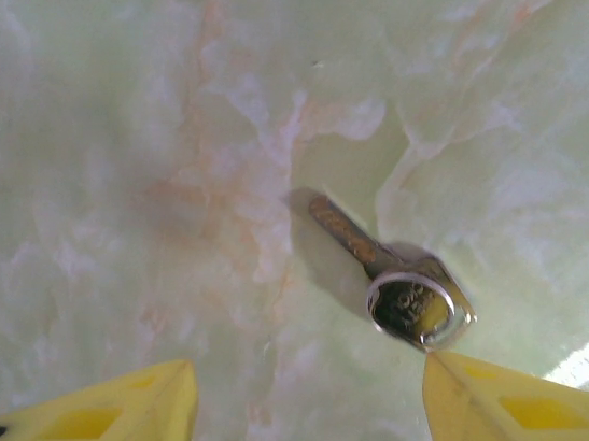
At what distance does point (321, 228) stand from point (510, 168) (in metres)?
0.051

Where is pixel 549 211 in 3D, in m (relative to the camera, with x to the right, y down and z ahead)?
(0.061, -0.002, 0.098)

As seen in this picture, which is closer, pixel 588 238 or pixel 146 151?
pixel 588 238

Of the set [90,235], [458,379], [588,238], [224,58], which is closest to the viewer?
[458,379]

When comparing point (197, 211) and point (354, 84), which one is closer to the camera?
point (354, 84)

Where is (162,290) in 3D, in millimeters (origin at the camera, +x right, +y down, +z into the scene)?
(-45, 24, 145)

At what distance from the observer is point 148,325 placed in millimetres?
150

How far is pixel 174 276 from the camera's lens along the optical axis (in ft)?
0.463

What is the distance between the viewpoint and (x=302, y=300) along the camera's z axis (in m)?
0.127

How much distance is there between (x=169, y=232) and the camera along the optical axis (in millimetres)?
138

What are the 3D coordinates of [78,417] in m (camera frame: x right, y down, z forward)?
(-0.037, 0.034, 0.073)

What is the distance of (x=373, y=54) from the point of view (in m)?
0.104

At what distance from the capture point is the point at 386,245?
114 mm

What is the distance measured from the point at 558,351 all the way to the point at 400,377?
0.042m

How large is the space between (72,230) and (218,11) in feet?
0.307

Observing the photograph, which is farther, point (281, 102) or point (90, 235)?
point (90, 235)

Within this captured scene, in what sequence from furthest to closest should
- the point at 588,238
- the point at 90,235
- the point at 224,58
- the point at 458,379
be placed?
the point at 90,235, the point at 224,58, the point at 588,238, the point at 458,379

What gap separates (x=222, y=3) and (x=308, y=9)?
2.5 centimetres

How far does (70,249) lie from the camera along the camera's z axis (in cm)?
15.5

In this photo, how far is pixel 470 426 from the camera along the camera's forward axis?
0.227ft

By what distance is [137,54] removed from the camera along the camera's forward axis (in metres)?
0.127

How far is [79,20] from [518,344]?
0.160m

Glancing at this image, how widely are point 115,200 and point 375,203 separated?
8.8 cm
